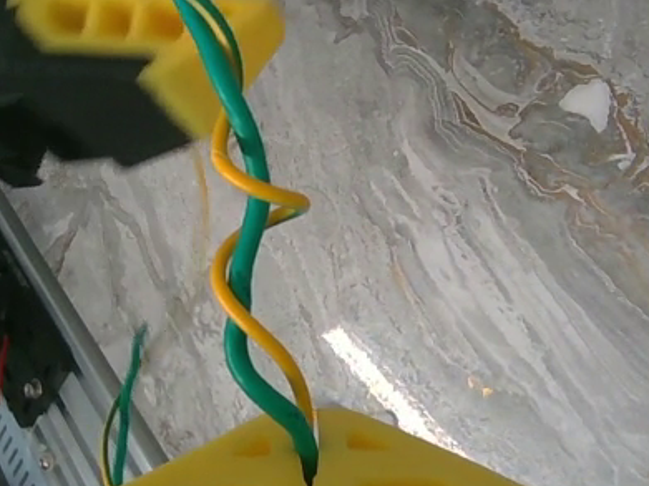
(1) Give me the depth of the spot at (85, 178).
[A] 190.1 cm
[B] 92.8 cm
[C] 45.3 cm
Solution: C
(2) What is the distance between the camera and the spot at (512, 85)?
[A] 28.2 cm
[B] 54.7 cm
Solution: A
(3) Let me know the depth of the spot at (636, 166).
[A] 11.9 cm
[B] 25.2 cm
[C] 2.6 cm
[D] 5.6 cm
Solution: B
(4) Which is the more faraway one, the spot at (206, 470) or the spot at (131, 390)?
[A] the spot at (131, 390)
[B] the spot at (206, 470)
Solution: A
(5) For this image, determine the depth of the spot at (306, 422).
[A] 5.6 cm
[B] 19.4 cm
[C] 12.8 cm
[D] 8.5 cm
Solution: D
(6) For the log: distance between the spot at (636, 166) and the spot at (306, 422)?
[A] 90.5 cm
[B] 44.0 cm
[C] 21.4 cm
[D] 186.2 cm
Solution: C
